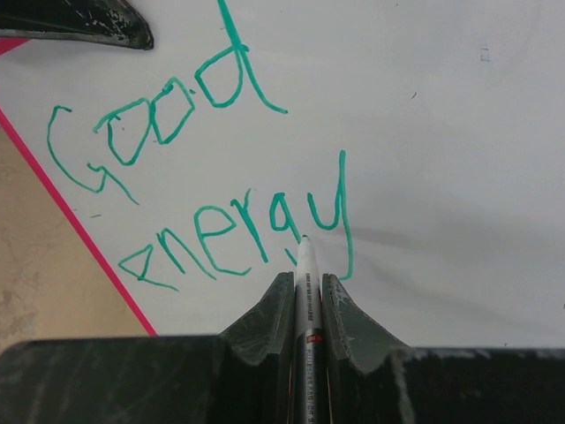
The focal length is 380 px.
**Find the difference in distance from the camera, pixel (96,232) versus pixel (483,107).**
About 9.1 cm.

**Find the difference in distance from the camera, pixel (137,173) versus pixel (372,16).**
About 6.6 cm.

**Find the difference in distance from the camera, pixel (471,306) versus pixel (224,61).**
About 2.9 cm.

